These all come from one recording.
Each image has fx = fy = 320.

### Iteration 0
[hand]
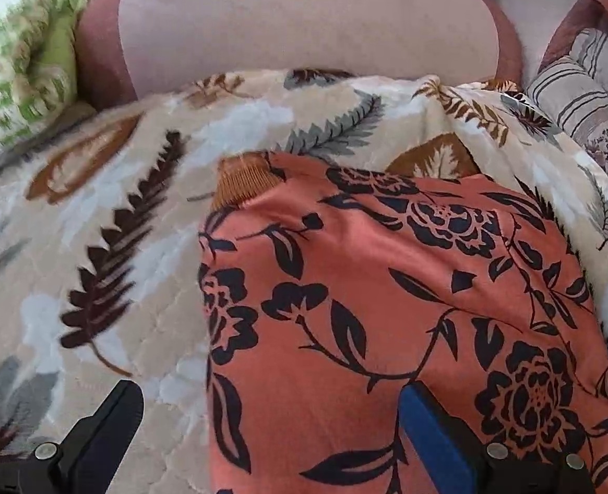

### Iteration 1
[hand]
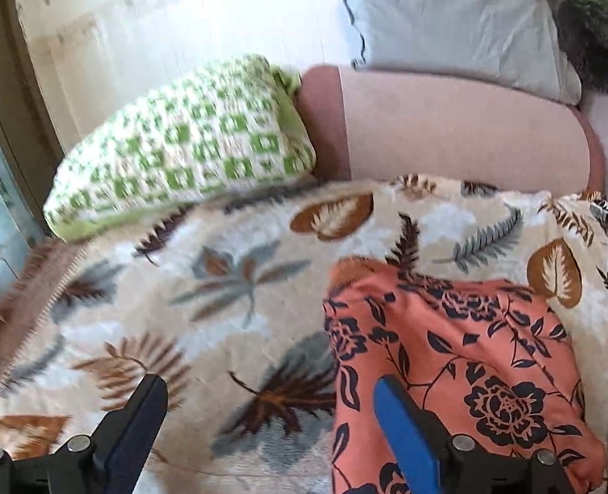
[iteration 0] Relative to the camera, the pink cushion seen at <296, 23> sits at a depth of 38.2 centimeters.
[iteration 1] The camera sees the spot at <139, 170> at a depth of 47.7 centimeters.
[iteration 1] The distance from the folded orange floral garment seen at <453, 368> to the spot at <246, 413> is 18.2 centimeters.
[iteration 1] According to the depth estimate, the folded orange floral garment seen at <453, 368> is 22.8 centimeters from the camera.
